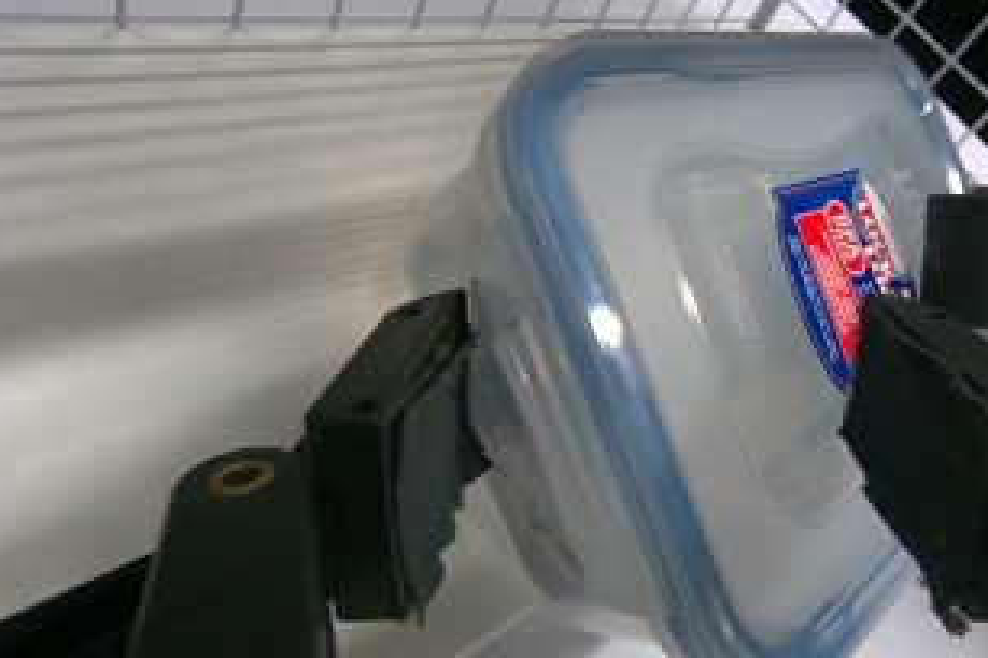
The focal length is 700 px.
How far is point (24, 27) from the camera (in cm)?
14.7
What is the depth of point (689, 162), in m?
0.090
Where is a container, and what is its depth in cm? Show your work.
Position in the image: (669, 227)
Edges: (633, 613), (710, 37)
Size in the image = sqrt((710 - 633)^2 + (613 - 37)^2) = 581 px
Actual size: about 7.6 cm
Depth = focal length * actual size / size in the image = 700 * 7.6 / 581 = 9.2 cm
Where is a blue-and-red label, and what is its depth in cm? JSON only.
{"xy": [837, 243], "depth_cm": 10.5}
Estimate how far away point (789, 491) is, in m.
0.089
